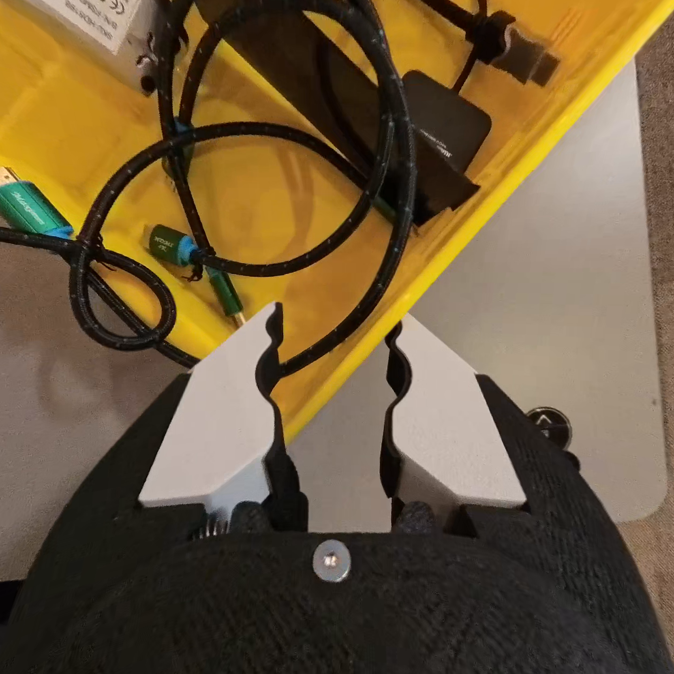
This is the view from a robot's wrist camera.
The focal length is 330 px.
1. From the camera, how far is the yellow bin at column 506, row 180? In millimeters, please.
109
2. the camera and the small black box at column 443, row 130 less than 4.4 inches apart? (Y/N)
N
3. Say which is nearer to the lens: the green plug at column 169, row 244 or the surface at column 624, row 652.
surface at column 624, row 652
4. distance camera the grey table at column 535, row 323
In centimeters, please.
21
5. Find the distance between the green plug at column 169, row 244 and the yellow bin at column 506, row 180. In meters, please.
0.17
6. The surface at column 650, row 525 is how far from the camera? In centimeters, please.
94
